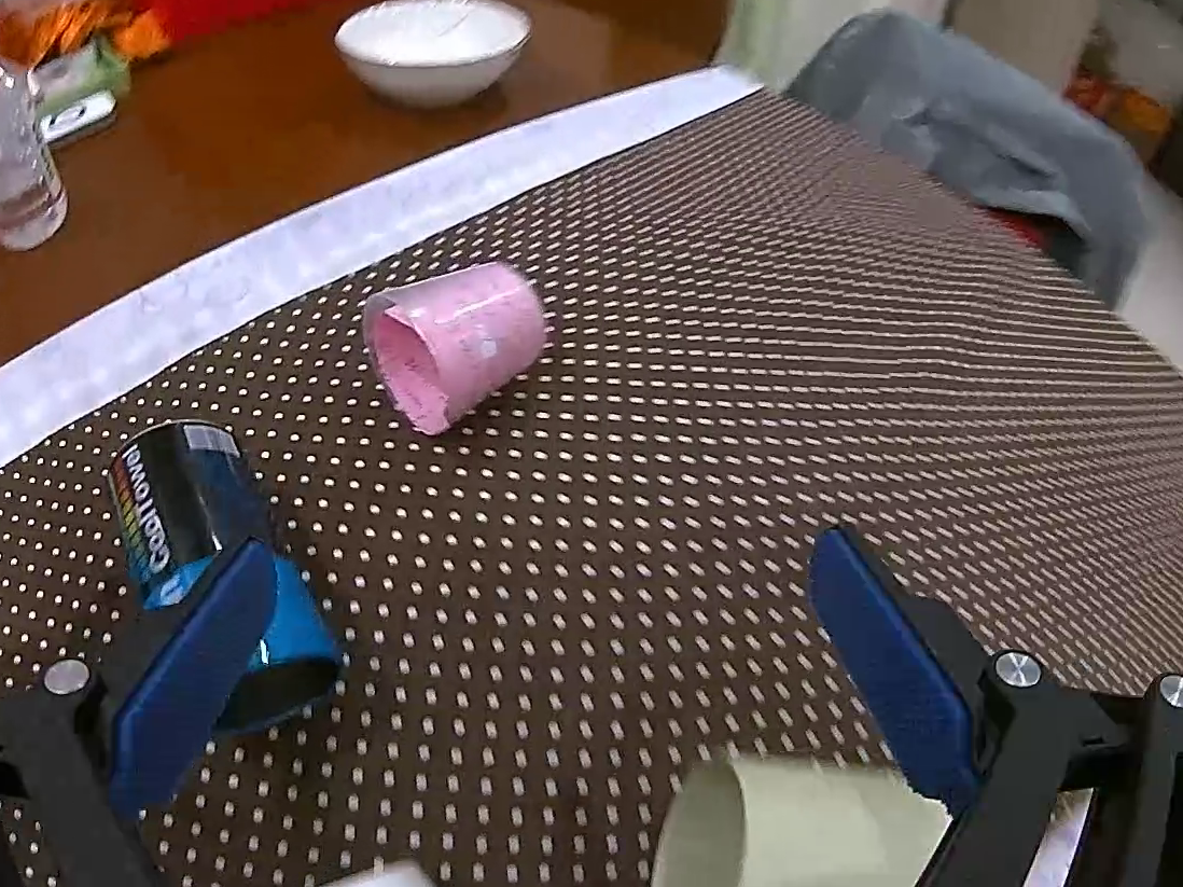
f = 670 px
**Question:** In the actual world, the dotted cloth at x=567, y=604 is how far from the small pink cup at x=446, y=341 (cm)? Use a full sentence.
**Answer:** Going straight from the dotted cloth at x=567, y=604 to the small pink cup at x=446, y=341 covers 12.7 cm.

**Question:** How wide does the small pink cup at x=446, y=341 measure (cm)? Use a full sentence.
**Answer:** The width of the small pink cup at x=446, y=341 is 6.2 cm.

**Question:** I need the length of the small pink cup at x=446, y=341. In cm, please. Use a full sentence.
**Answer:** The maximum extent of the small pink cup at x=446, y=341 is roughly 8.8 cm.

**Question:** Camera distance of the white cup at x=788, y=861 (cm)? Use a full sentence.
**Answer:** Looking through the camera, the white cup at x=788, y=861 is about 13.8 cm away.

